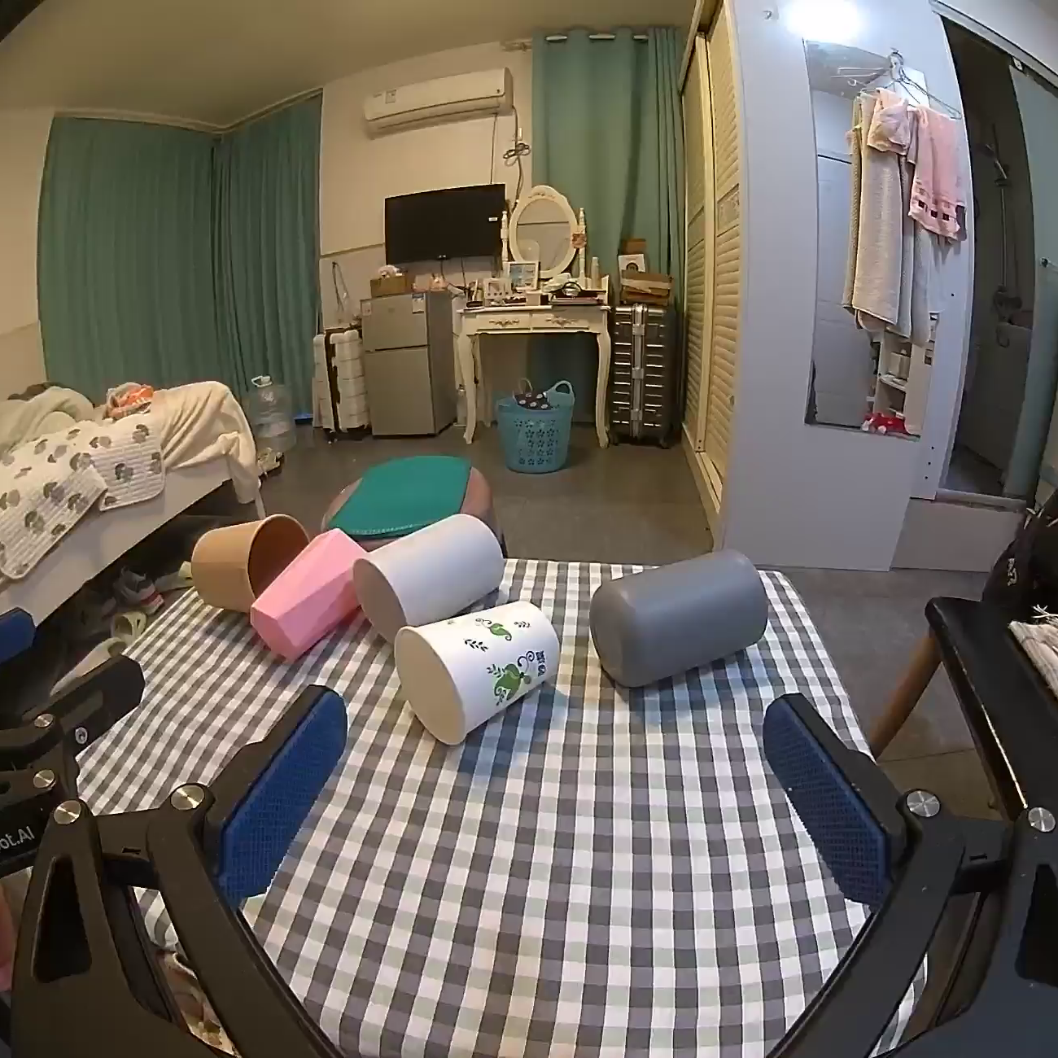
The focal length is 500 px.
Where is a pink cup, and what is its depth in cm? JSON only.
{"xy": [311, 596], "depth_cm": 33.1}
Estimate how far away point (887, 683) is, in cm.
96.3
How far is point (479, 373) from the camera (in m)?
2.620
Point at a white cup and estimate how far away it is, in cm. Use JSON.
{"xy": [465, 666], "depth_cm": 24.8}
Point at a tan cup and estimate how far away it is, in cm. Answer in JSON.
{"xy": [238, 560], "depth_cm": 33.1}
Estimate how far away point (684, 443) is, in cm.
238.9
